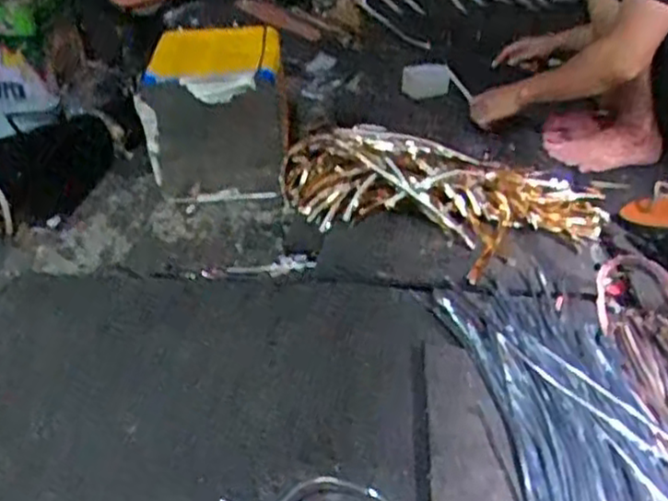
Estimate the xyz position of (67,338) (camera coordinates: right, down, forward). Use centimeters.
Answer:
(-37.5, 12.5, 104.2)

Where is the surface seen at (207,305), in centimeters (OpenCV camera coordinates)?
(-18.7, 8.2, 109.0)

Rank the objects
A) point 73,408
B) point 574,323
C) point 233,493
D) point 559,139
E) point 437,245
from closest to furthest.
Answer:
point 233,493, point 73,408, point 574,323, point 437,245, point 559,139

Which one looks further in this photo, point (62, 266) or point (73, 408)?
point (62, 266)

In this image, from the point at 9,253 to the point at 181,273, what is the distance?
0.300m

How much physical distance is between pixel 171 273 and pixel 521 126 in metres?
0.788

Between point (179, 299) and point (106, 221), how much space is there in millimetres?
323

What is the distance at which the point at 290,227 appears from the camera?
128.7 centimetres

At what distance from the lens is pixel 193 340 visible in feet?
3.337

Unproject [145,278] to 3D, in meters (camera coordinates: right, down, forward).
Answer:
(-0.303, 0.046, 1.186)

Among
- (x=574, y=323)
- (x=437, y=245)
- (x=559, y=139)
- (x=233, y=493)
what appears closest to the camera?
(x=233, y=493)

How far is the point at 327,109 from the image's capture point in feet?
6.089

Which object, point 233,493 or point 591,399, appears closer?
point 233,493

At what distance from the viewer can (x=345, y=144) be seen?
1.339 metres

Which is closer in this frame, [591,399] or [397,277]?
[591,399]

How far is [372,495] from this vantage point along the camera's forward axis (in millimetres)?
806

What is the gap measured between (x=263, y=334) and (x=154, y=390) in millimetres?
165

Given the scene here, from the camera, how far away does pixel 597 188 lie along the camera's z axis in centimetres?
132.1

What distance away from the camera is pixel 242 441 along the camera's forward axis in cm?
84.8

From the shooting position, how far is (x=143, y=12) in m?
1.873

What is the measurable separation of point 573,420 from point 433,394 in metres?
0.178

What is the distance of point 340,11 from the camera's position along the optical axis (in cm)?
235.2

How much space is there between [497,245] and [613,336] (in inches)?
9.42
